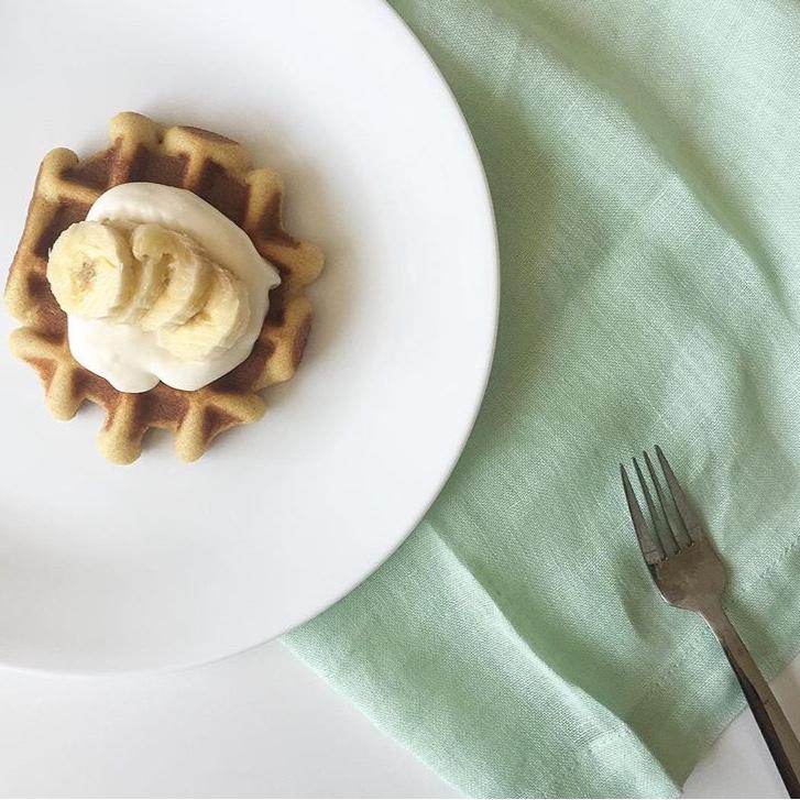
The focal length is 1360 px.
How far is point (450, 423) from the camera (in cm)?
46.1
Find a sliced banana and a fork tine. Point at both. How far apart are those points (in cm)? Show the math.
Sliced banana: at (168, 276), depth ≈ 43.6 cm
Fork tine: at (640, 525), depth ≈ 47.2 cm
Offset across the image ≈ 17.8 cm
Depth offset = 47.2 − 43.6 = 3.6 cm
Straight-line distance = √(offset across the image² + depth offset²) = √(17.8² + 3.6²) = 18.2 cm
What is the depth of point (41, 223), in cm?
46.4
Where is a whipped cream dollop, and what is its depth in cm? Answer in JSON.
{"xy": [142, 346], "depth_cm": 45.6}
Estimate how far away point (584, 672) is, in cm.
48.1
